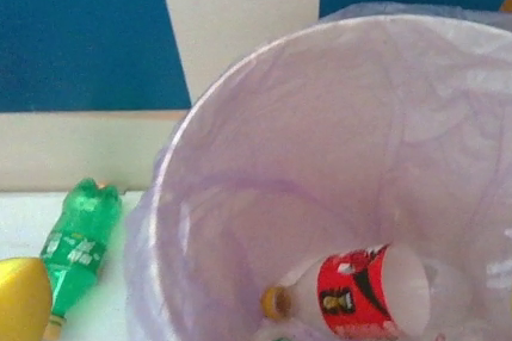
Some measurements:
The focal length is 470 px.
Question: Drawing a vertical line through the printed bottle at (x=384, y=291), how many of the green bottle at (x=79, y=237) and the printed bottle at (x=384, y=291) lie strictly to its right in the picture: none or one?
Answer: None.

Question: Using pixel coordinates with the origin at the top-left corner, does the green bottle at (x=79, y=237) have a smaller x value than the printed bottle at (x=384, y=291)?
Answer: Yes.

